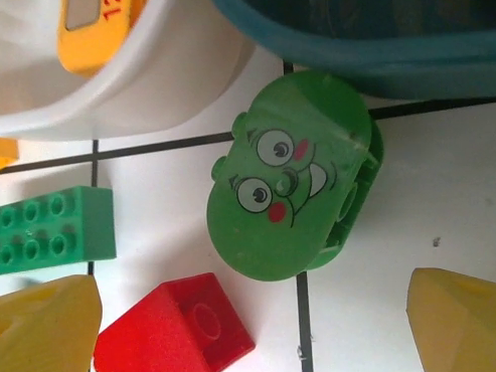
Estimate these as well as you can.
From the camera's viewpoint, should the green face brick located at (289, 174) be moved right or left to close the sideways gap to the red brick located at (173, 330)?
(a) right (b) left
(b) left
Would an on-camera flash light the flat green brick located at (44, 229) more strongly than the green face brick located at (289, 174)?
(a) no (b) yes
(a) no
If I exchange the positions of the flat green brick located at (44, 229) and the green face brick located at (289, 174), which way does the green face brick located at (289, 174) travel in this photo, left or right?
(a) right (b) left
(b) left
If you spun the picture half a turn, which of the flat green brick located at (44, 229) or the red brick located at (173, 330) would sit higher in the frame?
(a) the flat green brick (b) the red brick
(b) the red brick
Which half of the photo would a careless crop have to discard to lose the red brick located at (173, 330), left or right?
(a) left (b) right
(a) left
